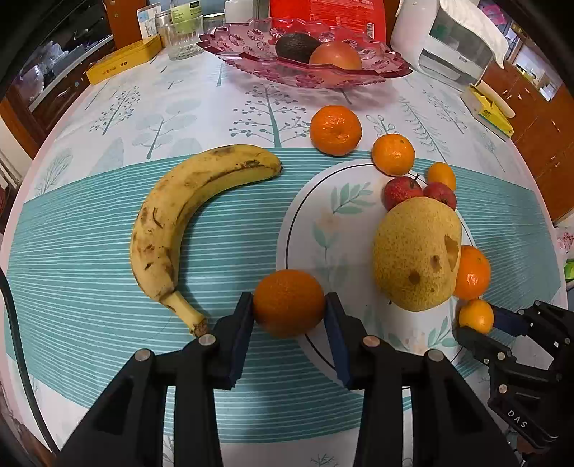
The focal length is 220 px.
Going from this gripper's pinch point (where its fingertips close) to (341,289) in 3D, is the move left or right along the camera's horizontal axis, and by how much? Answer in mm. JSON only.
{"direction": "right", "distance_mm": 38}

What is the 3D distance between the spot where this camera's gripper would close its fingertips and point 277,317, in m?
0.027

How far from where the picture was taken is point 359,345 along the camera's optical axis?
0.077 meters

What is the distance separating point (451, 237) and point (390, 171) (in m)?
0.091

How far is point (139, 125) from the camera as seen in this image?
192 millimetres

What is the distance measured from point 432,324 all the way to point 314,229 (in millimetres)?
121

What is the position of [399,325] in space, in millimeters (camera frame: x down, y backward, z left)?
(59, -136, -82)

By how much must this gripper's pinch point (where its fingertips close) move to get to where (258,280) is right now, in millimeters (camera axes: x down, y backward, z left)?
(-11, -11, 17)

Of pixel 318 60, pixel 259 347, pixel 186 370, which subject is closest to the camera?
pixel 186 370

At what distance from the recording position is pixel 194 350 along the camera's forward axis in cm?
7.2

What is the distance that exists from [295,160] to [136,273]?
0.151 meters

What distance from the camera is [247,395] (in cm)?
11.3

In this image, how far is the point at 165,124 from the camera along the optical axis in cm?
19.3

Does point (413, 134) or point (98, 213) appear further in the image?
point (413, 134)

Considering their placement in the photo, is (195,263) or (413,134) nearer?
(195,263)

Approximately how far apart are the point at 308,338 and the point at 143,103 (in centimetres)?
33.9

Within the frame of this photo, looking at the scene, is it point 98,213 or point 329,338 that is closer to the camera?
point 329,338

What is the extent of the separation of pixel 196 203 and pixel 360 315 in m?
0.136

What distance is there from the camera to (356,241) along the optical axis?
0.157m

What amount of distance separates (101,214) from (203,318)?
0.463ft

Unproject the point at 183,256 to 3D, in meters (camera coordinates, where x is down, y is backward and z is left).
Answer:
(0.009, -0.142, 0.072)

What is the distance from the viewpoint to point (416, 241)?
10.0 cm

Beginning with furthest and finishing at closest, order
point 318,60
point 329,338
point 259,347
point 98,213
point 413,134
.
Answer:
point 413,134
point 318,60
point 98,213
point 259,347
point 329,338

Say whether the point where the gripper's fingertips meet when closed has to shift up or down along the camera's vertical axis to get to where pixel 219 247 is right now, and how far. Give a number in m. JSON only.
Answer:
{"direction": "up", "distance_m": 0.032}

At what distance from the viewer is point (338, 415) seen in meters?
0.111

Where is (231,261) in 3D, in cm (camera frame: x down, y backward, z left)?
(1.2, -14.4, 3.6)

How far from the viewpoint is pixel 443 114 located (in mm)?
264
